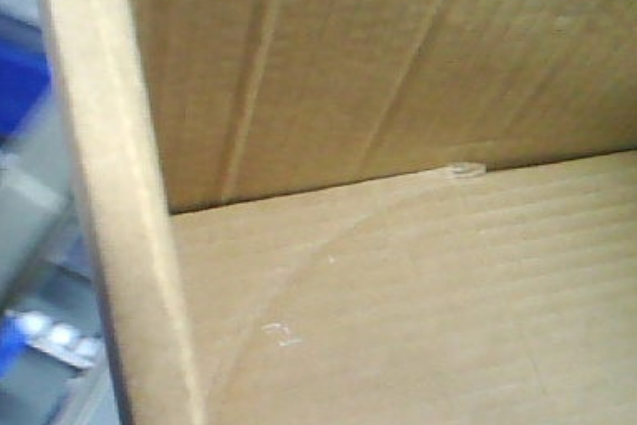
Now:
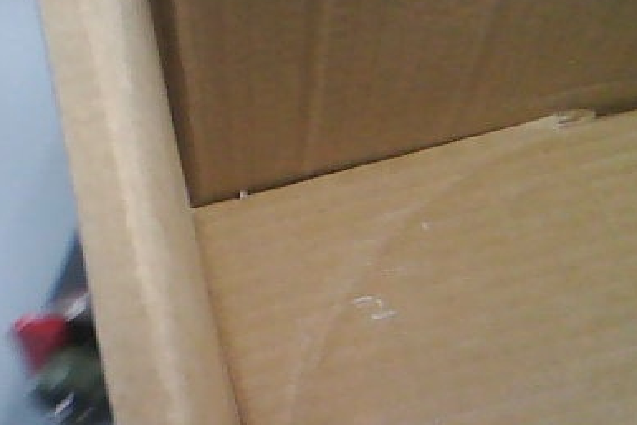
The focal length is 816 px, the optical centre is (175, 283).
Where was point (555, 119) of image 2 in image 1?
[450, 170]
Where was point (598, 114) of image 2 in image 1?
[488, 169]
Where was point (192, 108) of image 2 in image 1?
hidden
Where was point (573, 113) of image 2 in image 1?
[467, 165]
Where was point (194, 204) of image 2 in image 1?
hidden
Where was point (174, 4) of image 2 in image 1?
hidden
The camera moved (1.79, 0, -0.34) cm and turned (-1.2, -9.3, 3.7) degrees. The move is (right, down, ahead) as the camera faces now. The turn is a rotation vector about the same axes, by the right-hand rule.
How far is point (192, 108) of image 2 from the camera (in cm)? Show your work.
Same point in image 1: hidden, so can't triangulate
Depth by eye ≈ 27.6 cm
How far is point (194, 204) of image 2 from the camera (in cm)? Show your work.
Same point in image 1: hidden, so can't triangulate
Depth by eye ≈ 33.2 cm
